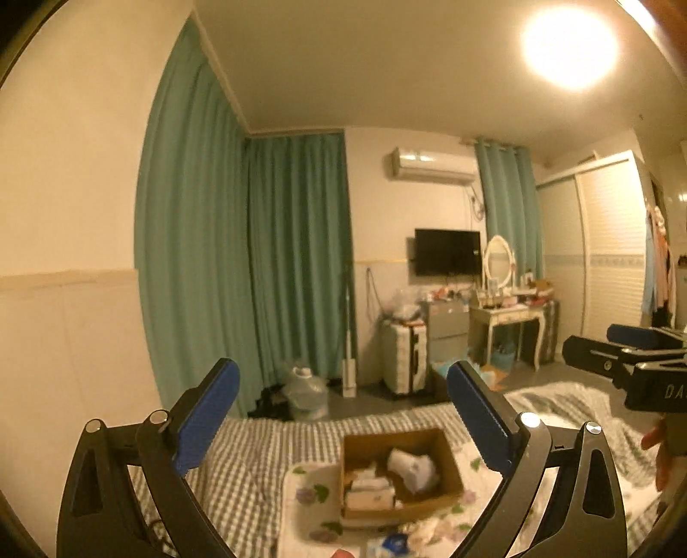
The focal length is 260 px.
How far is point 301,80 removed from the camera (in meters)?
1.46

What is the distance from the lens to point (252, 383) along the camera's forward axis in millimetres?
1905

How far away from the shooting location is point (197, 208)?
3.855ft

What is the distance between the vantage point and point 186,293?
1.05 metres

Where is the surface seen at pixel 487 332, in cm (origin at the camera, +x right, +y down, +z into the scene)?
(133.4, 40.6, 215.5)

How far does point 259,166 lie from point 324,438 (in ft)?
7.59

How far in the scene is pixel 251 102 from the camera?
1654 mm

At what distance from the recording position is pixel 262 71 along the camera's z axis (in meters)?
1.28

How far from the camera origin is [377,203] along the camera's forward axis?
7.617ft

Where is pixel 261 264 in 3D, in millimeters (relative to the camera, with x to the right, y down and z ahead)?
(-701, -214, 2230)

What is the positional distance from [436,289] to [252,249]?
67.17 inches

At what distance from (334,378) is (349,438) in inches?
77.73

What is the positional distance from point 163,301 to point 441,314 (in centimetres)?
187.8

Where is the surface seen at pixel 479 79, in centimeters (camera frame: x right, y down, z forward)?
(102.3, -156.1, 131.0)

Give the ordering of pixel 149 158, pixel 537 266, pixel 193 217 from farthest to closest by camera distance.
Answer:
pixel 537 266, pixel 193 217, pixel 149 158

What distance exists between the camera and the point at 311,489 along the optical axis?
426 mm

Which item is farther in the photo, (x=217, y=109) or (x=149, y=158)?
(x=217, y=109)

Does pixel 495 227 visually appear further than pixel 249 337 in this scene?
Yes

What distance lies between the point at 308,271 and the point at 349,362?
87.0cm

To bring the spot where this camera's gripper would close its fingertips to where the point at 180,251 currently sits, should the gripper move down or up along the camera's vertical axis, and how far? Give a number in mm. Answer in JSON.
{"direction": "up", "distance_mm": 200}

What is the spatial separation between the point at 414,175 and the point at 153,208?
218.8 cm

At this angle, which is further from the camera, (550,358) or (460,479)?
(550,358)

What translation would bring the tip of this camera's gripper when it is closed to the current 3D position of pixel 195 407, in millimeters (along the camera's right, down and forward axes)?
(-48, 4, -59)

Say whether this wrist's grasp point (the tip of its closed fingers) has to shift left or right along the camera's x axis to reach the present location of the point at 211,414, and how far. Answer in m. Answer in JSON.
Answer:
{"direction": "left", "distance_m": 0.047}

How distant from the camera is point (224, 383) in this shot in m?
0.09

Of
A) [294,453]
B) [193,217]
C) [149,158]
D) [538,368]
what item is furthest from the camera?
[538,368]

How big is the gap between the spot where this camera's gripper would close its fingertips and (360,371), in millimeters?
2352
